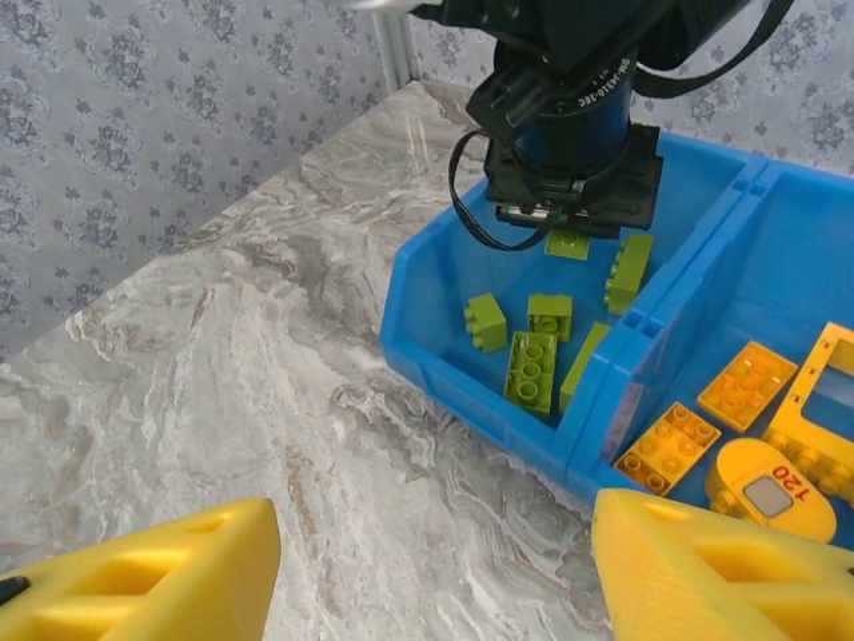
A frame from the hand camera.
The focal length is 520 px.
Question: Listing them left to right as the camera sees them, which should I name first, the lime green brick at x=485, y=317 or the yellow-orange lego at x=742, y=390? Answer in JSON.
Answer: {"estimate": "the lime green brick"}

Question: Name the side of the lime green brick at x=485, y=317 where the yellow-orange lego at x=742, y=390 is, right or left. Answer in JSON.
Answer: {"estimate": "right"}

